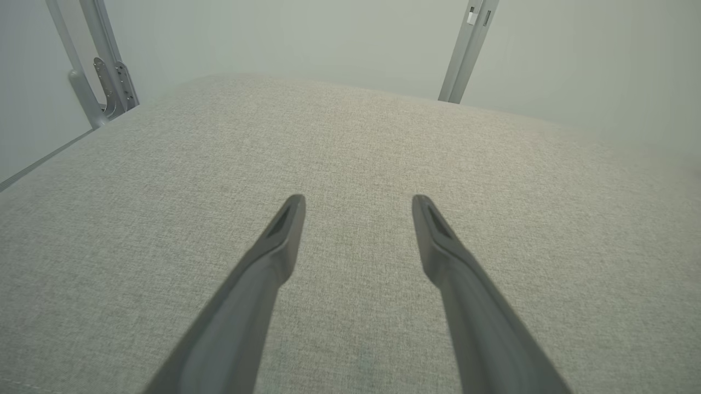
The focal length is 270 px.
point (117, 64) distance from viewpoint (cm) ... 78.8
which nearer point (452, 209) or point (135, 376) ... point (135, 376)
point (114, 351) depth (cm) ... 14.1
